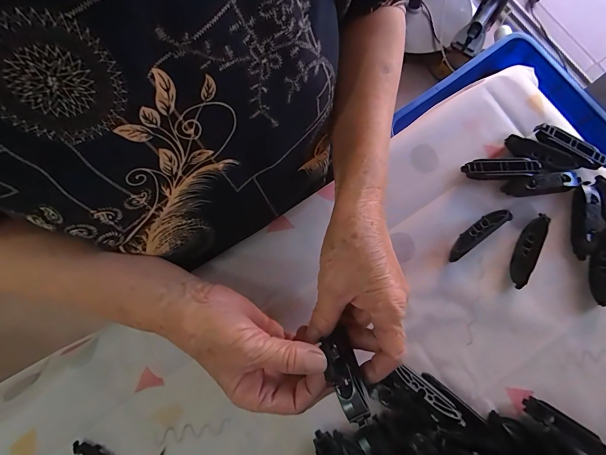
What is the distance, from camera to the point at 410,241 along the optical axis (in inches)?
13.82

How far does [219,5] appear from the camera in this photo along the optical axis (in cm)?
18.2

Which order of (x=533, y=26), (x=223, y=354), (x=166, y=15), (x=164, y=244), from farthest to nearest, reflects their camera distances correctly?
(x=533, y=26) > (x=164, y=244) > (x=223, y=354) > (x=166, y=15)

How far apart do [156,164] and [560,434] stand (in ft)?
1.333

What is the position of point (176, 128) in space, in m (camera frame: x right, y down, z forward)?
(-0.079, -0.062, 0.226)

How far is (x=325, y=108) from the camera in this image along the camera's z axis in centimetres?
28.1

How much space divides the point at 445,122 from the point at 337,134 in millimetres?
153

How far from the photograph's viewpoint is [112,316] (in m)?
0.277

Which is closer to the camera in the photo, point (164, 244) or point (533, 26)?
point (164, 244)

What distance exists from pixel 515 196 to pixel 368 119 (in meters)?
0.199

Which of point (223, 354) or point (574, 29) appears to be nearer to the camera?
point (223, 354)

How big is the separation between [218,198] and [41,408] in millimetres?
254

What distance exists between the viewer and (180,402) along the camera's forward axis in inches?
13.26

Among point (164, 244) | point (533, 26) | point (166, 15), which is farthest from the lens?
point (533, 26)

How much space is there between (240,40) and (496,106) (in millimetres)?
312

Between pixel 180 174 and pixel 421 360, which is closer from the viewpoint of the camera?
pixel 180 174

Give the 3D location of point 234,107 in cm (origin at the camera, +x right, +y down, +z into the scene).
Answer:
(-4.4, -7.9, 23.1)

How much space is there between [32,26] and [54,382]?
1.027 ft

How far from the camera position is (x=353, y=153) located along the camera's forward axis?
0.920 ft

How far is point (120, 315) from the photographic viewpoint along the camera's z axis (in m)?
0.275

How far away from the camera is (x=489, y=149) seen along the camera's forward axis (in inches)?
14.38

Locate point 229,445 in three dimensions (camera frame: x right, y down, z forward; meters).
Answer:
(-0.066, 0.201, 0.325)

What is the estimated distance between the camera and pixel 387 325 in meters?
0.246
